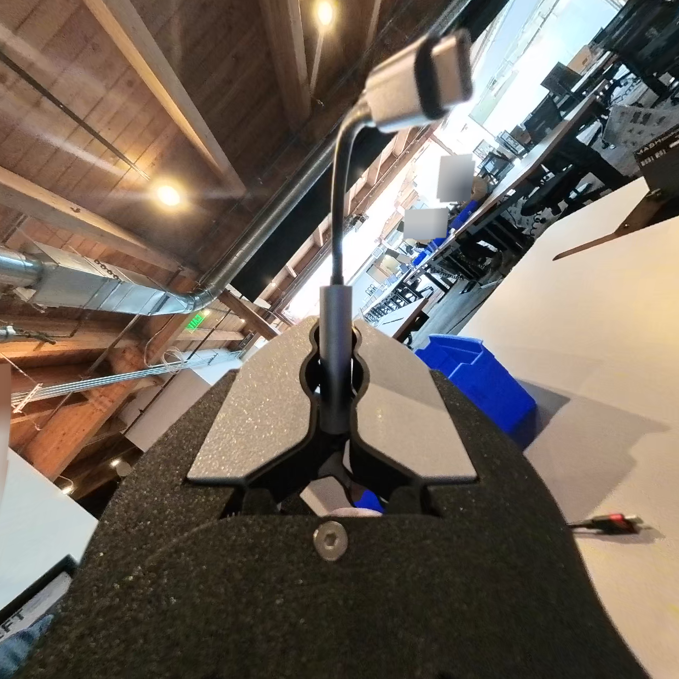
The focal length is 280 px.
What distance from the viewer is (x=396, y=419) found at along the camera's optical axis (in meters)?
0.08

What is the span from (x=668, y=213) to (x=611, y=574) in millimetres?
578

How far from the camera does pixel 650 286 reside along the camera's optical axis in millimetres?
320

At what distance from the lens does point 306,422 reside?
0.08m

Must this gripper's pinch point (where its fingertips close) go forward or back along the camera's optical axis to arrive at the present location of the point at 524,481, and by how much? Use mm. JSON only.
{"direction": "back", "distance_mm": 81}

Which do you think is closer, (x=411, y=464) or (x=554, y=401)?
(x=411, y=464)

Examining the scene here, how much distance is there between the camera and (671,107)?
268.6 cm

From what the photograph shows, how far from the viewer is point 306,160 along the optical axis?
3904mm

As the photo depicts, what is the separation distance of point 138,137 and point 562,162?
11.635ft

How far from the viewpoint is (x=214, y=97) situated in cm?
277.1

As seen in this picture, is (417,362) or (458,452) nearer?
(458,452)

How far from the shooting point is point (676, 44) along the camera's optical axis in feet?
7.58

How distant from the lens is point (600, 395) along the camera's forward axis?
10.85 inches

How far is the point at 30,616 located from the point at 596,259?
1352 millimetres

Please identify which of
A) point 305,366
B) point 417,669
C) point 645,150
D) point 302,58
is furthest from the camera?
point 302,58

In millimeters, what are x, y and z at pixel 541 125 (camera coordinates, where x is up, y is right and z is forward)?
(1823, 1727, 2429)

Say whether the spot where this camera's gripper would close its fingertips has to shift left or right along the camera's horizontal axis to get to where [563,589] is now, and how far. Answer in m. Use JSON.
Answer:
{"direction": "right", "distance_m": 0.039}

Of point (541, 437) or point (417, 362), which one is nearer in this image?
point (417, 362)

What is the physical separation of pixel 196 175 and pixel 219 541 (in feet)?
13.18

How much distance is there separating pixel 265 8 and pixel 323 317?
3804 mm

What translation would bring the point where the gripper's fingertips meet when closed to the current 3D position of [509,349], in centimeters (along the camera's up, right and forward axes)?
(-2.5, 28.5, 33.2)

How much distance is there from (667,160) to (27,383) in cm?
475.9

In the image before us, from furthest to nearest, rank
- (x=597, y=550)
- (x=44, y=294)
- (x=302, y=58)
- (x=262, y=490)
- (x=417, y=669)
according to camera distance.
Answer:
1. (x=302, y=58)
2. (x=44, y=294)
3. (x=597, y=550)
4. (x=262, y=490)
5. (x=417, y=669)

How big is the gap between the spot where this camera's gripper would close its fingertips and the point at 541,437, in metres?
0.29

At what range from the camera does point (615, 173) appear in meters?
1.90

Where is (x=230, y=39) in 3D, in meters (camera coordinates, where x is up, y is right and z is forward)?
(2.653, -0.965, 2.519)

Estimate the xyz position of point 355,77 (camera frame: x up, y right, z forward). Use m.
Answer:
(3.580, 0.220, 3.895)
